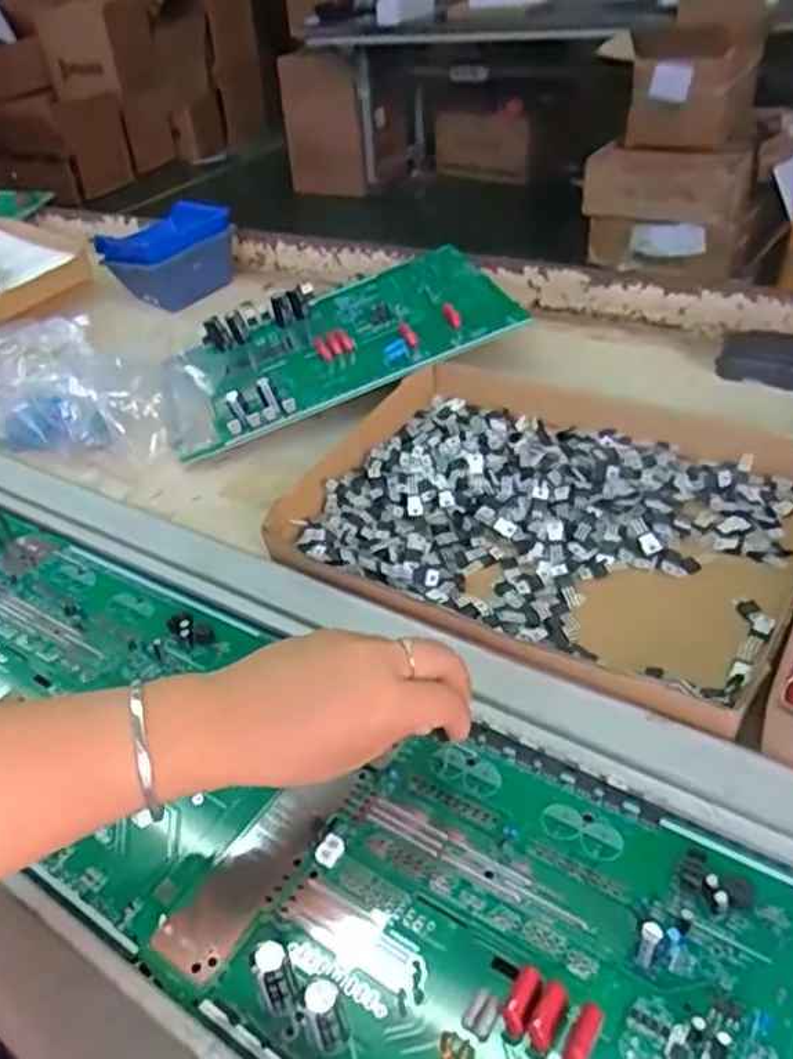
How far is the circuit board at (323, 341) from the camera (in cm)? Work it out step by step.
Edges: (168, 426), (501, 289)
Real size ≈ 32.3 cm
Apparent size = √((501 − 168)² + (426 − 289)²) = 360 px
Focal length ≈ 800 px
Depth = focal length × real size ÷ apparent size = 800 × 32.3 ÷ 360 = 71.8 cm
